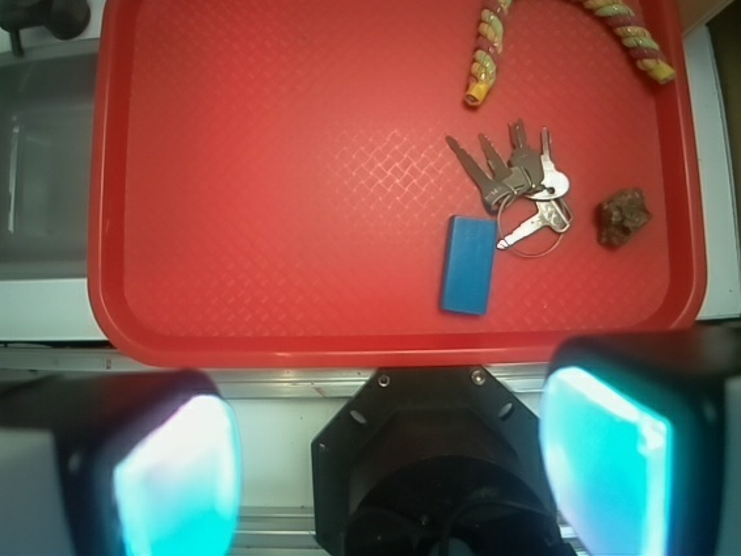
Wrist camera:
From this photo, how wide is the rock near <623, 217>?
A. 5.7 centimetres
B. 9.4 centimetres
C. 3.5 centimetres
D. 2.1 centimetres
C.
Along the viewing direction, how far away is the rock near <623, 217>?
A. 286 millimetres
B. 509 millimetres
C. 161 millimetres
A.
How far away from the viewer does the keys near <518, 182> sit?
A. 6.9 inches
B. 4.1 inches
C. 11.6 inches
C.
